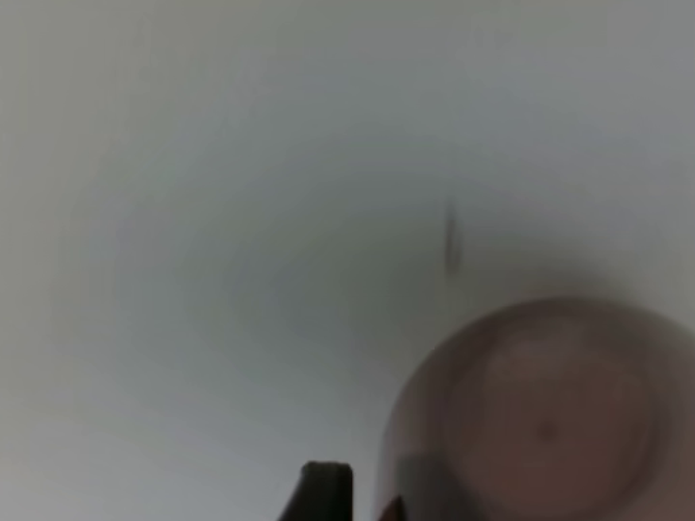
<question>how far away is the point at x=185, y=105 from the camera in this shot</question>
<answer>From the lens, the point at x=185, y=105 is about 14.1cm away.</answer>
<question>From the camera, how far is the point at x=60, y=394?</question>
<answer>Seen from the camera, the point at x=60, y=394 lies at a depth of 15.5cm.</answer>
<question>What distance separates the point at x=545, y=366 from the point at x=185, y=105?</question>
<answer>The point at x=545, y=366 and the point at x=185, y=105 sit about 8.0cm from each other.</answer>
<question>What depth would a depth sensor at the camera report for the point at x=634, y=429?</question>
<answer>The picture puts the point at x=634, y=429 at a depth of 15.7cm.</answer>
<question>distance from the point at x=634, y=429 to the point at x=315, y=363?</question>
<answer>distance from the point at x=634, y=429 to the point at x=315, y=363 is roughly 6.3cm</answer>
<question>How much distance lies between the point at x=437, y=104 and the point at x=60, y=394, point to point?</question>
<answer>The 3D distance between the point at x=437, y=104 and the point at x=60, y=394 comes to 8.8cm.</answer>
<question>How far from the camera would you say the point at x=315, y=363 is?</question>
<answer>The point at x=315, y=363 sits 15.4cm from the camera.</answer>
